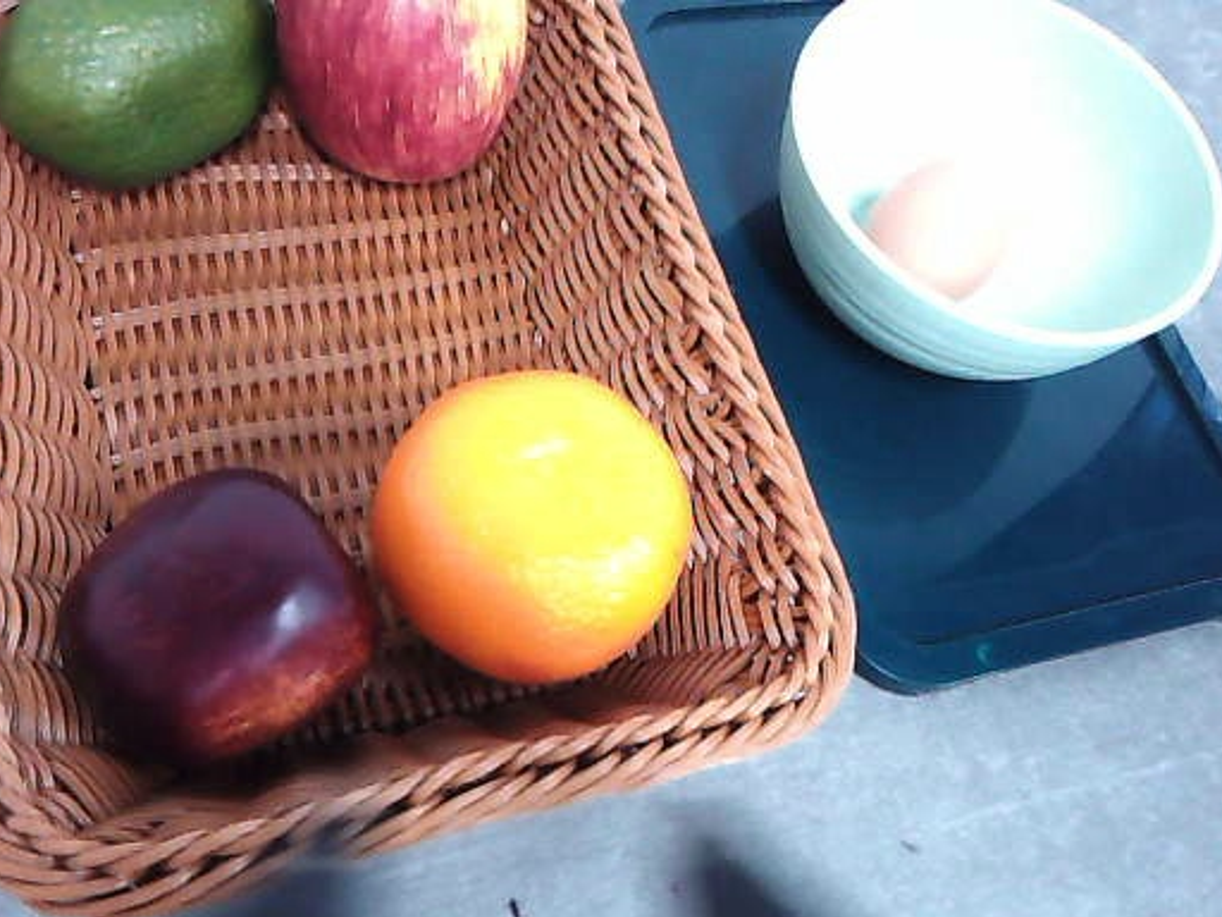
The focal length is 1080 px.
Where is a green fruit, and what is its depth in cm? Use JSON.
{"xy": [132, 79], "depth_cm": 28.2}
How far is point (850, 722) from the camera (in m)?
0.310
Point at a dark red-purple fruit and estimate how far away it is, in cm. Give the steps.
Pixel: (215, 612)
Endpoints: (93, 707), (330, 535)
Size in pixels = sqrt((330 - 93)^2 + (707 - 535)^2) = 293 px
Real size ≈ 6.0 cm
Distance from the camera = focal length * real size / size in pixels = 1080 * 6.0 / 293 = 22.1 cm
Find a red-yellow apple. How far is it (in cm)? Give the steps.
Pixel: (404, 79)
Endpoints: (289, 91), (516, 91)
Size in pixels = 516 - 289 = 227 px
Real size ≈ 6.4 cm
Distance from the camera = focal length * real size / size in pixels = 1080 * 6.4 / 227 = 30.4 cm
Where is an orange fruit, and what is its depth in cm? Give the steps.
Pixel: (533, 528)
Endpoints: (421, 414), (644, 637)
Size in pixels = sqrt((644 - 421)^2 + (637 - 414)^2) = 315 px
Real size ≈ 7.4 cm
Distance from the camera = focal length * real size / size in pixels = 1080 * 7.4 / 315 = 25.4 cm
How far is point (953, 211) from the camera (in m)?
0.338
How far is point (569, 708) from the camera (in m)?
0.262
